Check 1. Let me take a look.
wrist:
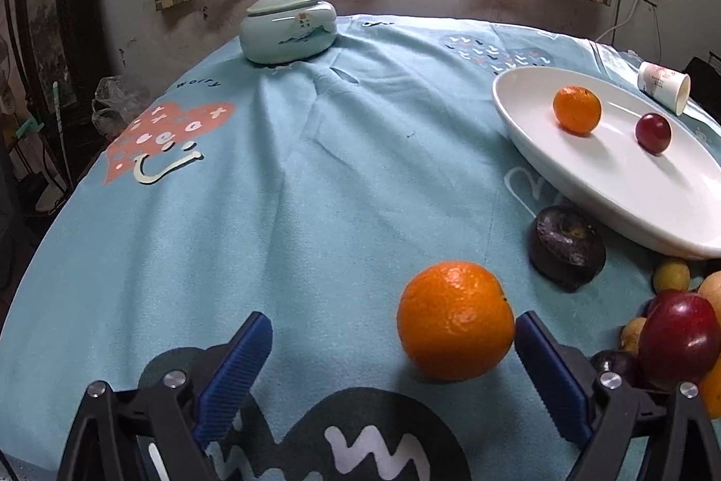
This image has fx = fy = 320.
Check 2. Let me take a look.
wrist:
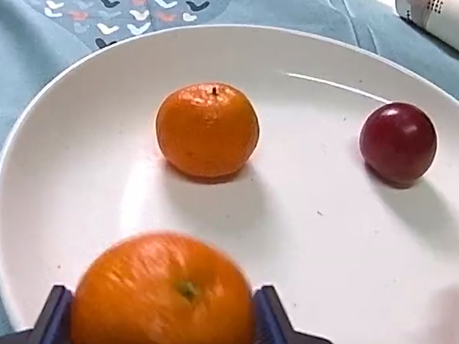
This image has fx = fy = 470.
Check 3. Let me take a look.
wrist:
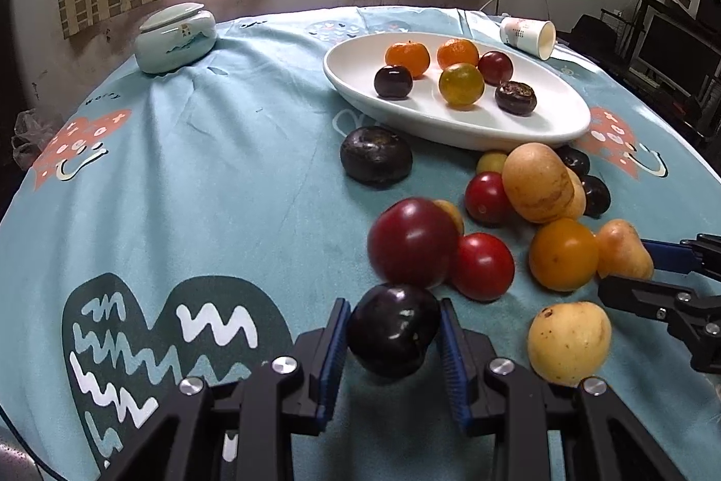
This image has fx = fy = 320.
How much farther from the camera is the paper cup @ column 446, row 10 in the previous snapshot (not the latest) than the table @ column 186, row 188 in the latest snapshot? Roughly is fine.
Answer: 15 cm
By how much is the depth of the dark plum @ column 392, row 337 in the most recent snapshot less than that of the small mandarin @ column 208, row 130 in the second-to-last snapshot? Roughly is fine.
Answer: 9 cm
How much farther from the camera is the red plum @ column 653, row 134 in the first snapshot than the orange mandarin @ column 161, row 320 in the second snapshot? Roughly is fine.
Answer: 12 cm
